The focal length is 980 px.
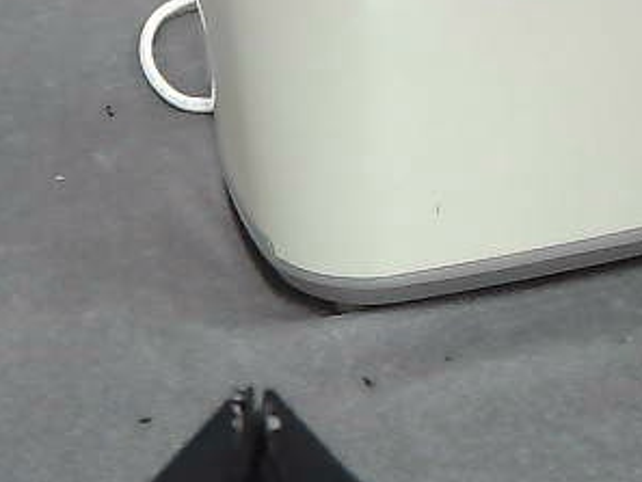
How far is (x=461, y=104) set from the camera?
297 millimetres

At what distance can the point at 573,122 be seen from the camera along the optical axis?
0.310 m

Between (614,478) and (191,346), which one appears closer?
(614,478)

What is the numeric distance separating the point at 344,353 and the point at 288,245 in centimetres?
4.1

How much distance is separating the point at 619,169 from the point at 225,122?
139 millimetres

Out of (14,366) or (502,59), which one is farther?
(14,366)

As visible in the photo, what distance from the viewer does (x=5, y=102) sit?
538 mm

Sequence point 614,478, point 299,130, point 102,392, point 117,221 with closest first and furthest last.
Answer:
1. point 614,478
2. point 299,130
3. point 102,392
4. point 117,221

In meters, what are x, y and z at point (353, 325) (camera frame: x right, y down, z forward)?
(0.011, 0.030, 0.346)

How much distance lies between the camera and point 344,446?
0.978ft

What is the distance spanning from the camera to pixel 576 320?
339 mm

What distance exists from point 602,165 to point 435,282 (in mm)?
65

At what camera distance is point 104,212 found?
1.399 ft

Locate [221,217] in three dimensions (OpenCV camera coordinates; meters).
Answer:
(-0.042, -0.010, 0.414)

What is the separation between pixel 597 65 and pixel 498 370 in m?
0.100

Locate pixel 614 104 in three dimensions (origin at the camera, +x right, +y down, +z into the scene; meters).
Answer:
(0.090, -0.042, 0.310)

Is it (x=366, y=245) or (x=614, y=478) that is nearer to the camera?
(x=614, y=478)

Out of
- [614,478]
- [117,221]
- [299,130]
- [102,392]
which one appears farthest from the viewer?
[117,221]

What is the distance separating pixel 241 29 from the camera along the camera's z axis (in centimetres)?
30.2

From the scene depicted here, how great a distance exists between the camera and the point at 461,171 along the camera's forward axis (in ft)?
1.020

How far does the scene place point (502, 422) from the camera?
0.302 m

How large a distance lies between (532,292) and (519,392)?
5.2 cm
